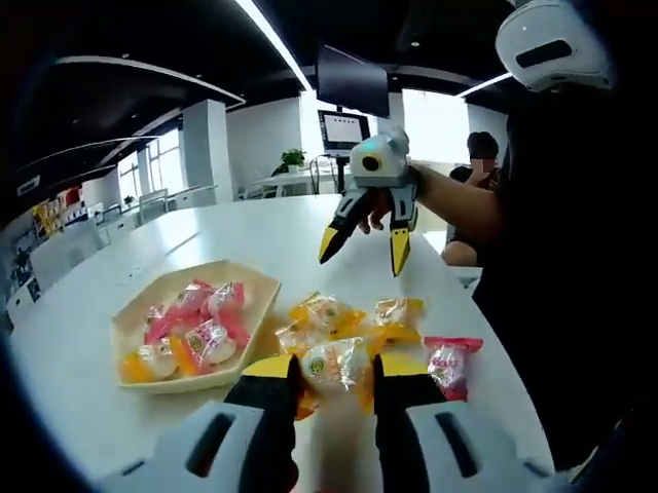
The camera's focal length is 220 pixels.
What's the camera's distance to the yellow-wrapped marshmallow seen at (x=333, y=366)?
about 91 mm
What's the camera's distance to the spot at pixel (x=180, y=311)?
about 178 mm
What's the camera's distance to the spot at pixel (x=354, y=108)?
about 888 mm
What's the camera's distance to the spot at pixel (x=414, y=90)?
about 3293 mm
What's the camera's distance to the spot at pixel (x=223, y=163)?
about 3402 mm
